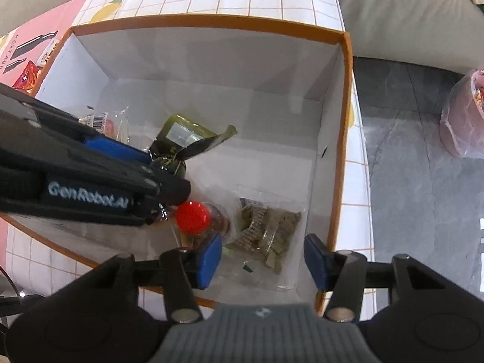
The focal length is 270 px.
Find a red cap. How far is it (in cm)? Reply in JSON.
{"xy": [192, 215], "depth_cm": 16.7}
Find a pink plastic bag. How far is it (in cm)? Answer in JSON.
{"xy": [482, 122], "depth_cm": 48.3}
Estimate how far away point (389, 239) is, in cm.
65.2
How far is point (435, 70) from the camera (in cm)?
77.8
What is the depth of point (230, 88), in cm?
29.5
